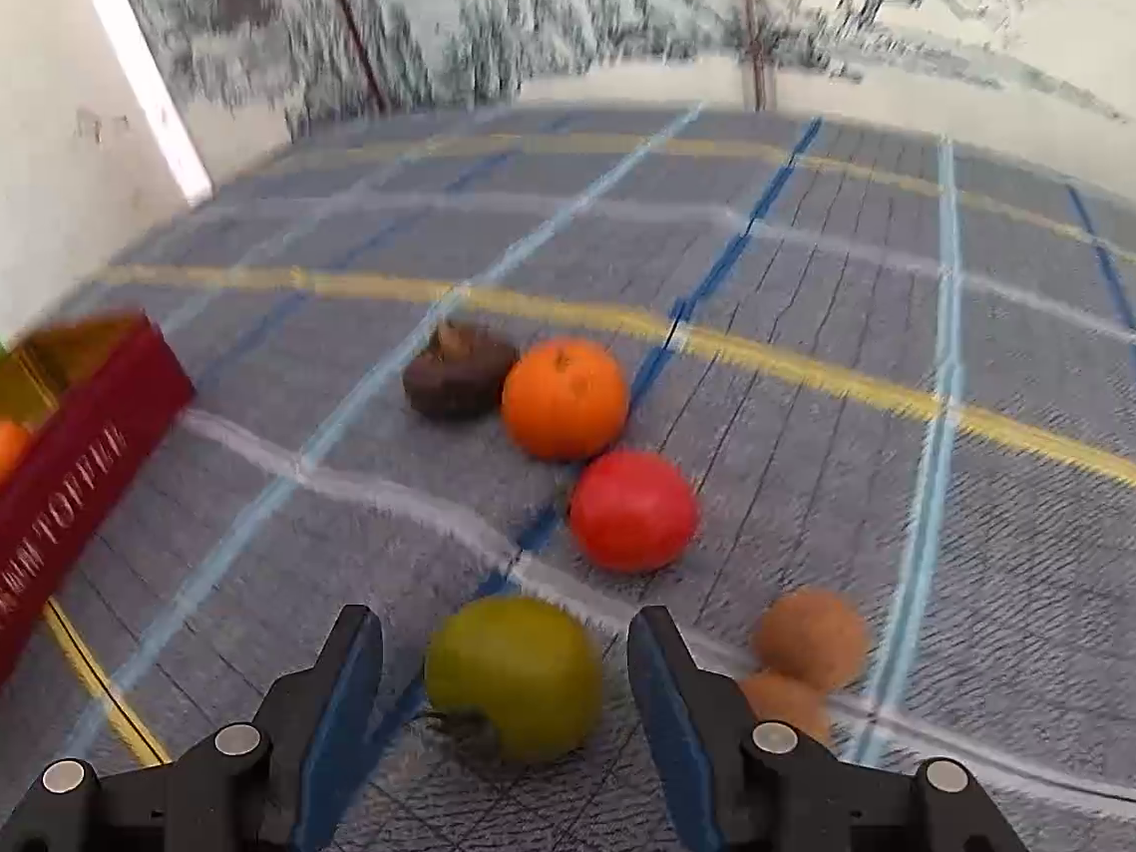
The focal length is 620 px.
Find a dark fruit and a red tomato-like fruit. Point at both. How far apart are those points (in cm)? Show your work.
Dark fruit: at (454, 382), depth ≈ 20.1 cm
Red tomato-like fruit: at (631, 517), depth ≈ 14.4 cm
Difference across the image ≈ 6.1 cm
Depth difference = 20.1 - 14.4 = 5.7 cm
Straight-line distance = sqrt(difference across the image^2 + depth difference^2) = sqrt(6.1^2 + 5.7^2) = 8.3 cm
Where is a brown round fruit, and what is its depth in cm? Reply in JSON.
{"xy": [814, 639], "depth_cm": 11.5}
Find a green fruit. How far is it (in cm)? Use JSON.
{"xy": [515, 660], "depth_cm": 11.4}
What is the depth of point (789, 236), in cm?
26.0
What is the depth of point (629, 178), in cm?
34.0
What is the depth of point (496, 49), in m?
0.593
